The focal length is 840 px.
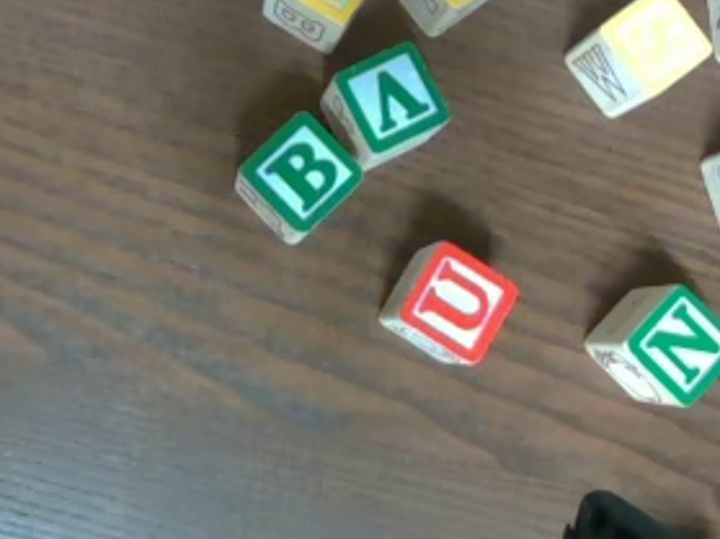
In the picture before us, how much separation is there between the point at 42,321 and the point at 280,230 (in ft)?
0.287

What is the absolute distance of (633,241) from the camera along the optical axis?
32.2 centimetres

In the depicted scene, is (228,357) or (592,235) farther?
(592,235)

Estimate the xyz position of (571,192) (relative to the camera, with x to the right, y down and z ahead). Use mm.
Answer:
(76, -29, 319)

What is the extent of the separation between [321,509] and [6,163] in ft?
0.533

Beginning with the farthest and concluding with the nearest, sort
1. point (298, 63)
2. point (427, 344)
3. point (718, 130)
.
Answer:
point (718, 130), point (298, 63), point (427, 344)

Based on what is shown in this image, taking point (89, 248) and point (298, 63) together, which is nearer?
point (89, 248)

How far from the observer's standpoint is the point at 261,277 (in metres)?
0.294

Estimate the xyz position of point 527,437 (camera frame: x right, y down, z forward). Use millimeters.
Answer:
(58, 59, 308)

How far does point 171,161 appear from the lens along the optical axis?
11.47 inches

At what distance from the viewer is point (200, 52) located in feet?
0.974

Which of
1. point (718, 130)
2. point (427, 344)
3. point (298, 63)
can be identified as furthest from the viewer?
point (718, 130)

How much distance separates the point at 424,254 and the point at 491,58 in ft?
0.276

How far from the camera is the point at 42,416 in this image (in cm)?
27.5

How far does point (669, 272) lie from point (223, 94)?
0.576 ft

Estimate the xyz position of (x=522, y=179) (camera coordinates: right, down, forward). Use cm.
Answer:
(5.8, -3.3, 31.6)

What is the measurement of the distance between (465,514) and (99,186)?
0.172m

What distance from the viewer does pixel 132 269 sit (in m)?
0.285

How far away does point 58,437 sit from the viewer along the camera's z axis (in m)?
0.275

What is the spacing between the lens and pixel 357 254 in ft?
0.989

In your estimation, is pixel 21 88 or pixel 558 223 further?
pixel 558 223

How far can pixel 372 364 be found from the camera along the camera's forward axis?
0.299m

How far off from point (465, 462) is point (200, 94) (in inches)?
6.33
